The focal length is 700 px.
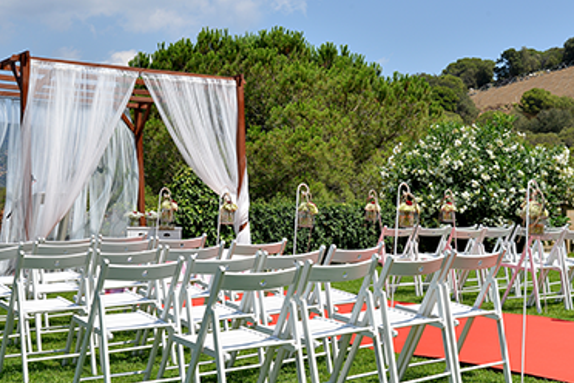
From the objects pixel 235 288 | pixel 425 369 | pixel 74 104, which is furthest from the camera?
pixel 74 104

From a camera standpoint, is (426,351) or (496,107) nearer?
(426,351)

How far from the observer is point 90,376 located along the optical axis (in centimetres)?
466

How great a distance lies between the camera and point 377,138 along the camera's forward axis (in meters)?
17.3

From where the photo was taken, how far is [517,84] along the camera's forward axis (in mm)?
57169

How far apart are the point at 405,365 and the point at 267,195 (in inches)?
441

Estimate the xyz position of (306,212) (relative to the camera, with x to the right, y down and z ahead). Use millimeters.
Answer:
(199, 210, 7115)

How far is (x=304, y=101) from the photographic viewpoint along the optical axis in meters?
16.1

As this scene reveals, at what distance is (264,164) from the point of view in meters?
15.0

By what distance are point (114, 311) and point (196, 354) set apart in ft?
12.2

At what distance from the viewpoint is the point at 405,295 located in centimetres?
847

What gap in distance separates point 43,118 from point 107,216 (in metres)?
2.46

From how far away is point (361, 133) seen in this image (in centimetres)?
1723

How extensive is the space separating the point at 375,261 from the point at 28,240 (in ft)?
19.5

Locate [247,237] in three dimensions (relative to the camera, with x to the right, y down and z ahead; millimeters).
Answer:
(-553, 648, 10104)

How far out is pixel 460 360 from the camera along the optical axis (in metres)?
4.72

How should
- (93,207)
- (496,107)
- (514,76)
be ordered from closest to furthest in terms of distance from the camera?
1. (93,207)
2. (496,107)
3. (514,76)

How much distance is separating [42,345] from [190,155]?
426 centimetres

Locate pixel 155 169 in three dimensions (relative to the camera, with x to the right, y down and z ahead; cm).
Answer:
(-294, -51, 1601)

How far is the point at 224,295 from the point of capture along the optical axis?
5.21 m

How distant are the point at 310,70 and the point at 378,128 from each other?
230cm

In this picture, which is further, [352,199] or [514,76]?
[514,76]

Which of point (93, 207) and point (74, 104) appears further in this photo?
point (93, 207)
